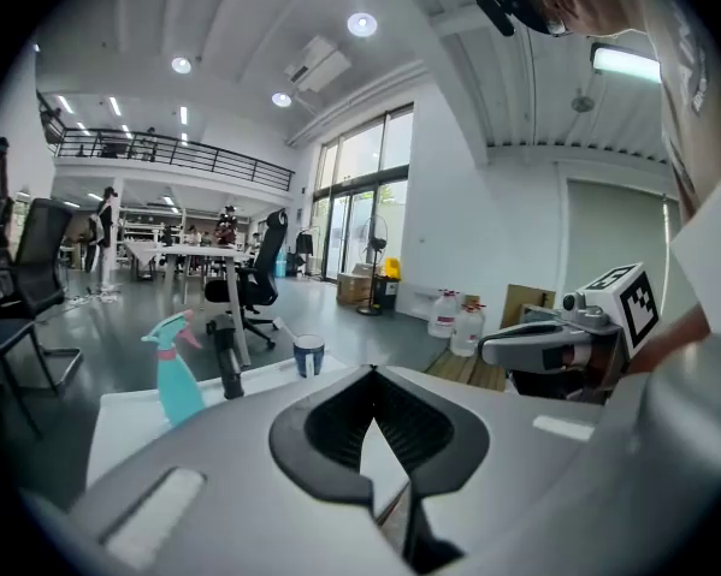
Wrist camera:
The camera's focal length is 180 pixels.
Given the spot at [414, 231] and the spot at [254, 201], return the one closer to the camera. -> spot at [414, 231]
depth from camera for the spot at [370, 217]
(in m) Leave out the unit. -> 3.78
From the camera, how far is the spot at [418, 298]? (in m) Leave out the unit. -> 2.69
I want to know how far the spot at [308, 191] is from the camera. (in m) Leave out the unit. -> 5.00
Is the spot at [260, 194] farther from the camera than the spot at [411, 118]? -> yes
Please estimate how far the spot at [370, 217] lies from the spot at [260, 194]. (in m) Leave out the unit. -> 3.76
